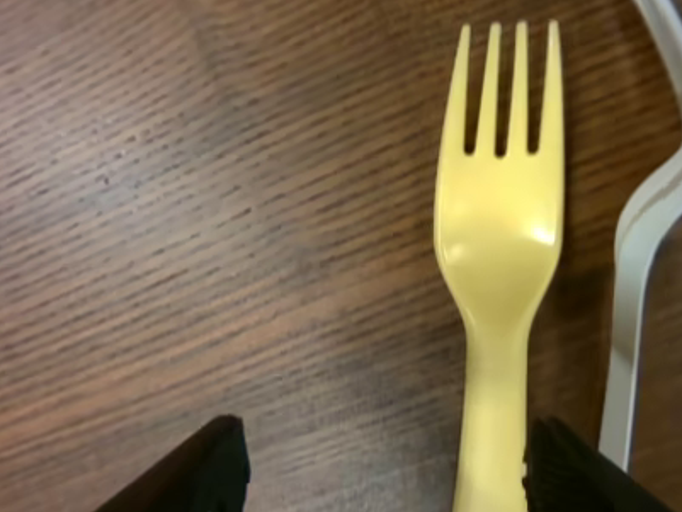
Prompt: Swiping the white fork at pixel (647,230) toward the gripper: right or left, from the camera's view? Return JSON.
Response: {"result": "left"}

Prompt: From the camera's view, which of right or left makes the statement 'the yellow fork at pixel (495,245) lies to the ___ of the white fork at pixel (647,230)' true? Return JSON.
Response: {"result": "left"}

